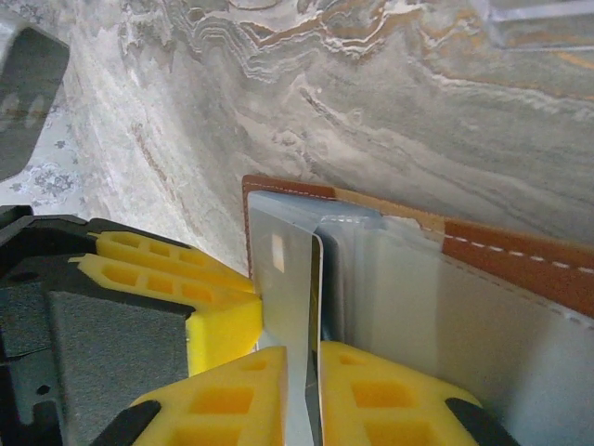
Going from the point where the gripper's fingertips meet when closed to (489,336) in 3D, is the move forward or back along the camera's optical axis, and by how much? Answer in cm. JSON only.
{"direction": "back", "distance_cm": 2.2}

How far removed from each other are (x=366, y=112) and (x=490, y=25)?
34mm

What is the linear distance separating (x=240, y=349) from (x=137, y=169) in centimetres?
20.7

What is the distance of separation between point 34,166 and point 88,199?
10.0 cm

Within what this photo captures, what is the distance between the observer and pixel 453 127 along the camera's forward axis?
78mm

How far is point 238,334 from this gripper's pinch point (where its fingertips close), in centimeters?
3.2

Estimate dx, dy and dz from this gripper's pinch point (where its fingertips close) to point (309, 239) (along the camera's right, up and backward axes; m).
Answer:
(0.002, 0.031, -0.014)

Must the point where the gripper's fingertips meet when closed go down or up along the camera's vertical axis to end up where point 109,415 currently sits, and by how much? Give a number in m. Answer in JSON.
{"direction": "down", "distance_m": 0.019}

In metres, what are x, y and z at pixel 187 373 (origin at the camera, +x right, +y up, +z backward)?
(-0.032, -0.043, -0.105)

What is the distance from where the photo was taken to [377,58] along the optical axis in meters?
0.090

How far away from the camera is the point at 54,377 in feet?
0.318

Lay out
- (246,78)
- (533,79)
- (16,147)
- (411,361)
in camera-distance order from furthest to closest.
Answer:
(246,78)
(16,147)
(411,361)
(533,79)

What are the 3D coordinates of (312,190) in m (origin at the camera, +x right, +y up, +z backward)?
(0.005, 0.011, -0.119)

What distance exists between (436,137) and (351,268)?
0.040 m

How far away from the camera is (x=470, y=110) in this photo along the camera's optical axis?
0.075m

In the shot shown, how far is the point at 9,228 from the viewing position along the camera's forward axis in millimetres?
116

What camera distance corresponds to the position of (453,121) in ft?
0.255

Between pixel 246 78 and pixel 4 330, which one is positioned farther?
pixel 246 78

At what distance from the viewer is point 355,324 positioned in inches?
3.95

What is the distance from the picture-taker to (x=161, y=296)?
0.343ft

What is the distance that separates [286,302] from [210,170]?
0.087 m

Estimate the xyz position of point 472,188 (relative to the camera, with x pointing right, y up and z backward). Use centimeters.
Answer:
(3.7, 0.8, -7.7)

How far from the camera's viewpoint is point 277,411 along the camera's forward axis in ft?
0.222

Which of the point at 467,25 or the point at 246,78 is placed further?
the point at 246,78

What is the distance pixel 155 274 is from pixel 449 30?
104 millimetres

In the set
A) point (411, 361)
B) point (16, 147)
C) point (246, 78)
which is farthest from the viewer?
point (246, 78)

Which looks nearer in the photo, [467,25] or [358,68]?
[467,25]
